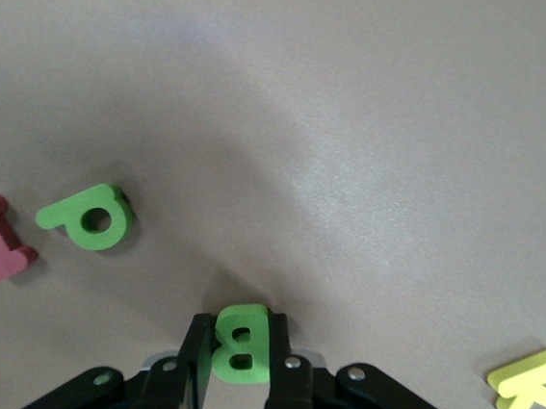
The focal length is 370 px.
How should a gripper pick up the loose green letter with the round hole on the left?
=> Close the jaws gently on opposite outer edges of its rounded part, then lift it straight off the surface.
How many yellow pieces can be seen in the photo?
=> There is one yellow piece.
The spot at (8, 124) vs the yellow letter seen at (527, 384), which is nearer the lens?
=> the spot at (8, 124)
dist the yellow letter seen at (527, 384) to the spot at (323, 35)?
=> 6.9 inches
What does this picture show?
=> A black gripper is holding a green B-shaped piece over a plain pale grey surface, with another green letter and partly visible red and yellow pieces around it.
